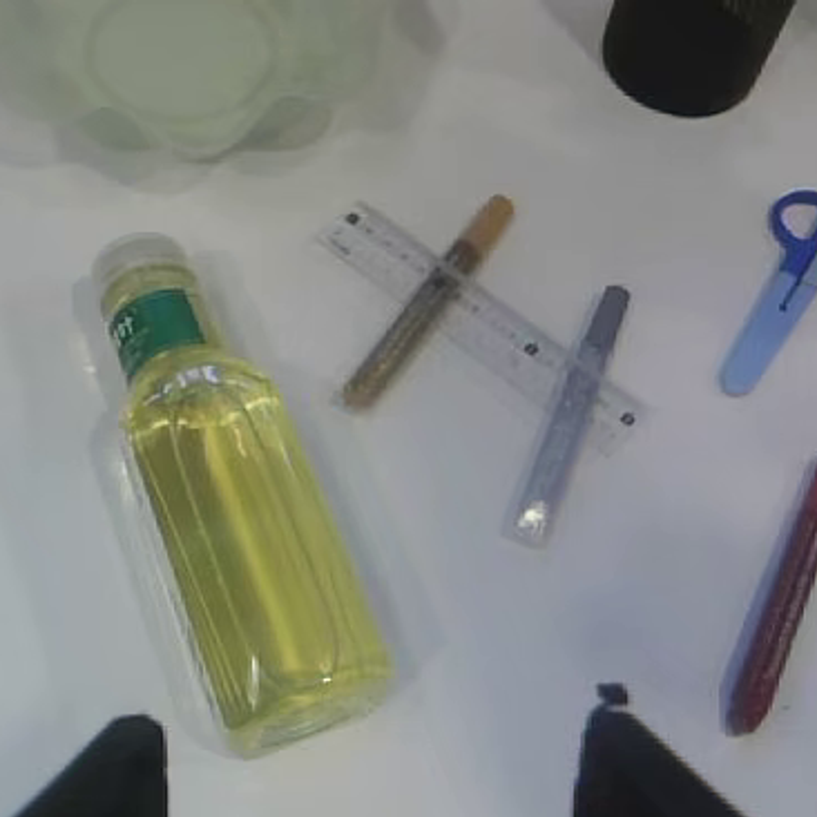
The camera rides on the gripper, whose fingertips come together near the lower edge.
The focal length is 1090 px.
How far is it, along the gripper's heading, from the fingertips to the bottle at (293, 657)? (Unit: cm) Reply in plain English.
Depth-wise, along the approach, the bottle at (293, 657) lies in front of the fingers by 21.0 cm.
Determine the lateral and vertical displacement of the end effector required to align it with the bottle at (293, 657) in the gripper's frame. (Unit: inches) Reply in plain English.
Aligning the claw with the bottle at (293, 657) in the tool frame takes 0.9 in left and 4.0 in down.
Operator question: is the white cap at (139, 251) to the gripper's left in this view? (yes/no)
yes
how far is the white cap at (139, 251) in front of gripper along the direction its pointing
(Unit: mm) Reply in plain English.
Only counting the approach direction, the white cap at (139, 251) is forward of the fingertip plane by 335 mm.
